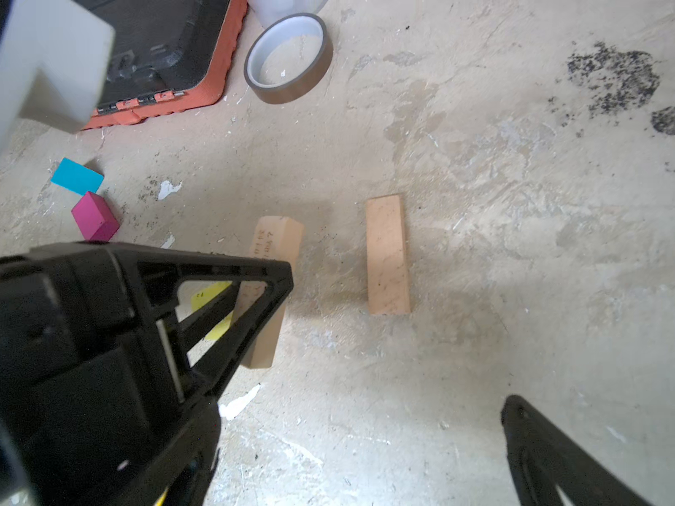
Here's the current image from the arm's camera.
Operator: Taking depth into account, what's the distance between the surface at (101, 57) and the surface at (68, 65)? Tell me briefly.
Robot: The estimated distance from the surface at (68, 65) to the surface at (101, 57) is 0.010 m.
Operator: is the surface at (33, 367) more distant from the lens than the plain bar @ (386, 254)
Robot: No.
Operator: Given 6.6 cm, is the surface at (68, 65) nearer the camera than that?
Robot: No.
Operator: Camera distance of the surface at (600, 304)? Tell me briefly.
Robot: The estimated depth of the surface at (600, 304) from the camera is 0.145 m.
